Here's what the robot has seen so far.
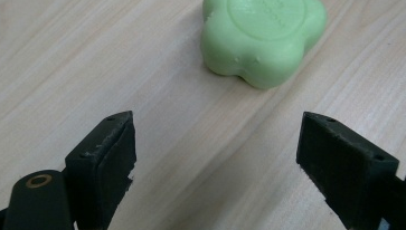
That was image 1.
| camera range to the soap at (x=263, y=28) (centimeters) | 11.5 |
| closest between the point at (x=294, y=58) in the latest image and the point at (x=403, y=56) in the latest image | point at (x=294, y=58) in the latest image |
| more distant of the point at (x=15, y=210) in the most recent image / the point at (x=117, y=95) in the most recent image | point at (x=117, y=95) in the most recent image |
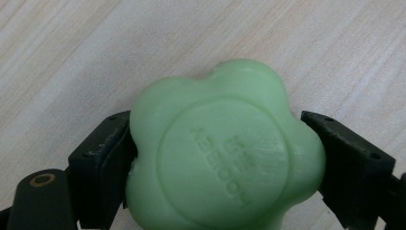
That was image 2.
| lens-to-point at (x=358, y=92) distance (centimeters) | 10.8 |
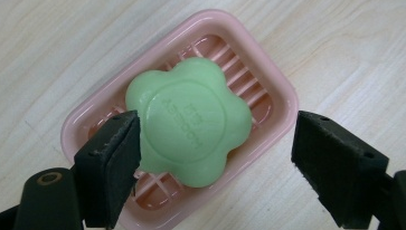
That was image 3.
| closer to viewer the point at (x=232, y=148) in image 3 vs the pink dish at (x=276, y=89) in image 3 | point at (x=232, y=148) in image 3 |
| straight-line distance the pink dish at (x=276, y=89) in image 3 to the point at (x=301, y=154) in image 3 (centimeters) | 5.4 |
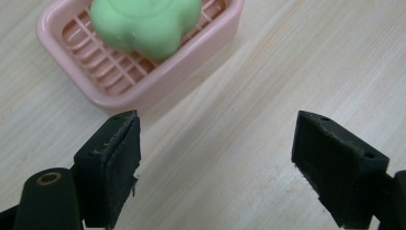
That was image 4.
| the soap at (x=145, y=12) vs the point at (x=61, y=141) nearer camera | soap at (x=145, y=12) |
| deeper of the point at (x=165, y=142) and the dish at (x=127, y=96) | point at (x=165, y=142) |
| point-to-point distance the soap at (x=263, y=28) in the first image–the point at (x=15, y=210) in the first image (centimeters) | 11.3 |
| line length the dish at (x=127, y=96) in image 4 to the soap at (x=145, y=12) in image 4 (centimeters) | 4.8 |
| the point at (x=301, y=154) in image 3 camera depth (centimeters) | 9.5 |
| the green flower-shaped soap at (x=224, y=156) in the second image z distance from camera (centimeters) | 6.7 |
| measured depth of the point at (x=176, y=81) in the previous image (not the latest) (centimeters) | 11.5 |
